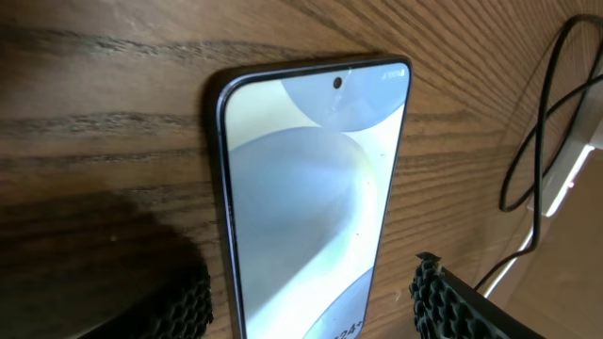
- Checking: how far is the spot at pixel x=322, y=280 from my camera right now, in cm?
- Around 12.9 cm.
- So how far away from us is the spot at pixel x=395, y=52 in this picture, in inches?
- Looks like 4.5 in.
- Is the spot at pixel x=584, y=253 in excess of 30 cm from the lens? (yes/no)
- Yes.
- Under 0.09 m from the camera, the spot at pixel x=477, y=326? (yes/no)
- Yes.
